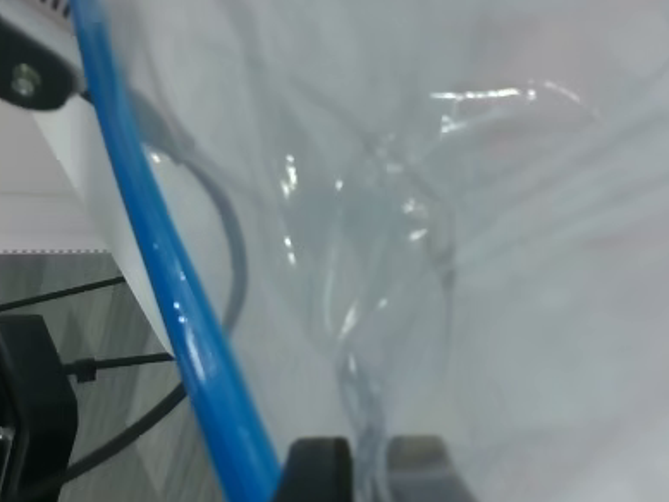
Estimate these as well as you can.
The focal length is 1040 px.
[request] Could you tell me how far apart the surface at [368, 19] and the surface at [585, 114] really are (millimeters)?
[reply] 98 mm
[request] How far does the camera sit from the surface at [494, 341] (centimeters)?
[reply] 31.3 cm
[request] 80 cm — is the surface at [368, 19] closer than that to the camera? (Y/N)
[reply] Y
